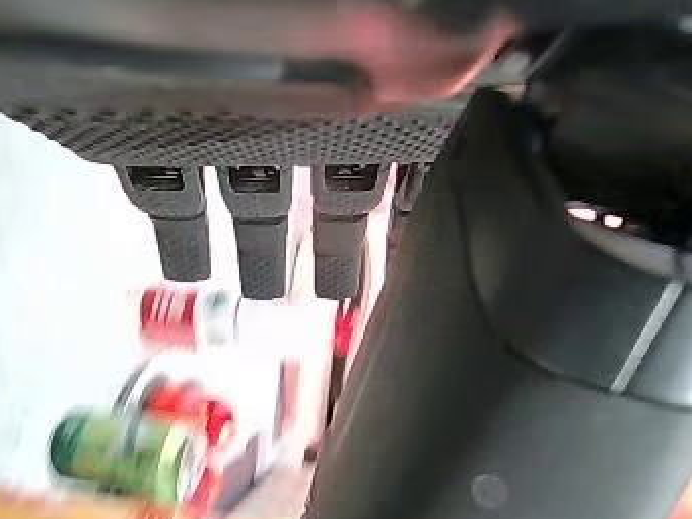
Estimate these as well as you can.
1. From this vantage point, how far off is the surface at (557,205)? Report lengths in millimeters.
52
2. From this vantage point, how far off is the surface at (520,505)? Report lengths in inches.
2.4
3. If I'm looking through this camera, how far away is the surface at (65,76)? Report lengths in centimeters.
6.3
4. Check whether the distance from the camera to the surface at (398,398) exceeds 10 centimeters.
Nope.
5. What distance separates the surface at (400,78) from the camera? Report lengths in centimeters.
6.3
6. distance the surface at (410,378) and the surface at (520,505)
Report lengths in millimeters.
17
